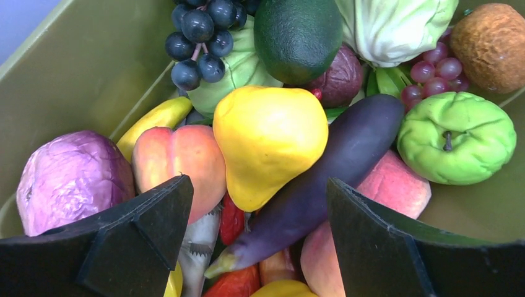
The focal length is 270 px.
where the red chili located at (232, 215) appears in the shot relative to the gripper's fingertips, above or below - Below.
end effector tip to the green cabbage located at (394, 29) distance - 151 mm.
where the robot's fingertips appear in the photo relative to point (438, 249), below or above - Above.
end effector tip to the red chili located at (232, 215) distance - 98 mm.
